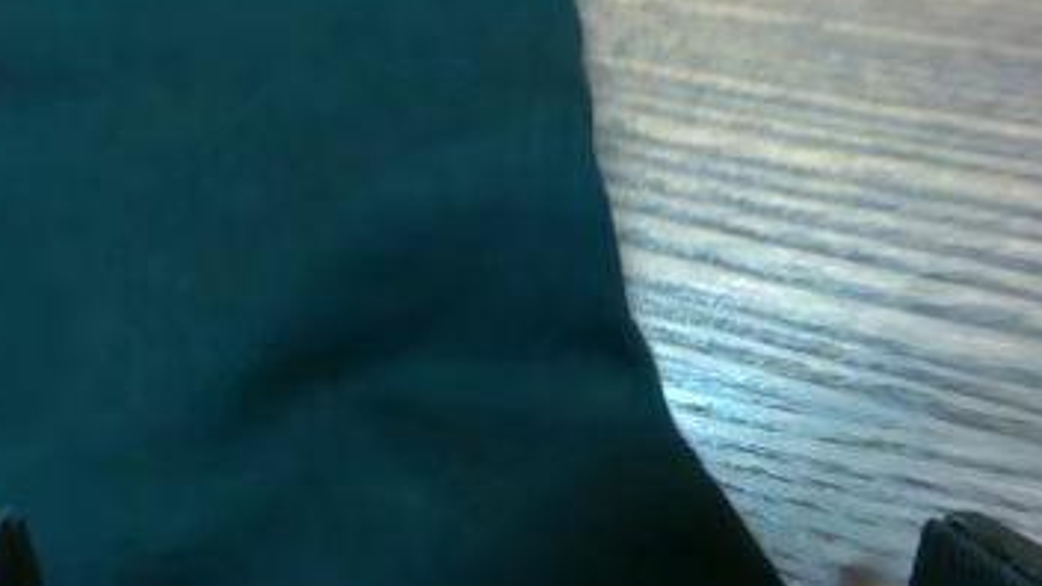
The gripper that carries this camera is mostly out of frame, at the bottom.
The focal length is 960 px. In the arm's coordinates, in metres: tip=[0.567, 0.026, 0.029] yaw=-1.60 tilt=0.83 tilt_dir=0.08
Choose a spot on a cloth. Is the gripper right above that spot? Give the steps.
Cloth: pixel (128, 256)
Going straight down, the gripper lands at: (502, 574)
Gap right in the picture ~ -0.059 m
Gap up in the picture ~ 0.047 m
Picture right, in the arm's axes = (cos(yaw), sin(yaw)) = (cos(-1.60), sin(-1.60)) = (-0.029, -1.000)
Picture up, in the arm's axes = (-sin(yaw), cos(yaw)) = (1.000, -0.029)
Move = gap right * picture right + gap up * picture up = -0.059 * (-0.029, -1.000) + 0.047 * (1.000, -0.029) = (0.049, 0.058) m
Goal = tip + move = (0.567, 0.026) + (0.049, 0.058) = (0.616, 0.084) m
Length of the move = sqrt(0.049**2 + 0.058**2) = 0.076 m
Lined up (within 0.02 m)? 0.076 >= 0.02, so no
